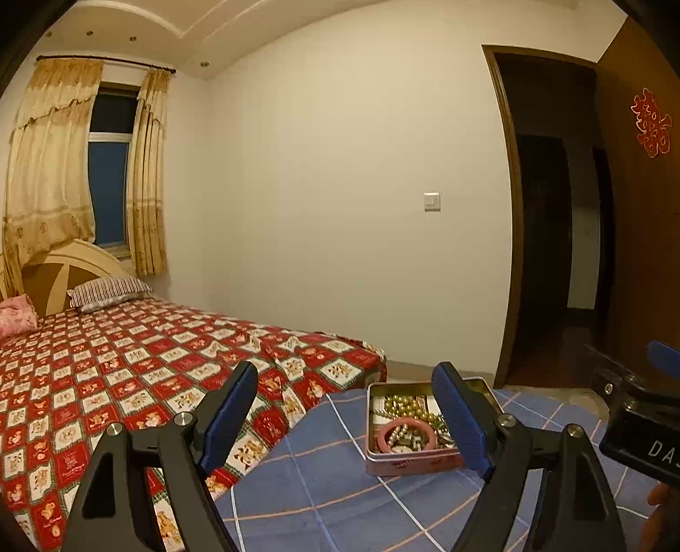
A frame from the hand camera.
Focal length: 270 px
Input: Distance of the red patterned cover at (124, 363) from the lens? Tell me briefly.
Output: Approximately 0.54m.
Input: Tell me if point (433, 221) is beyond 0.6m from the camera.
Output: yep
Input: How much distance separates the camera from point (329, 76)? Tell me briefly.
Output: 1.44m from the camera.
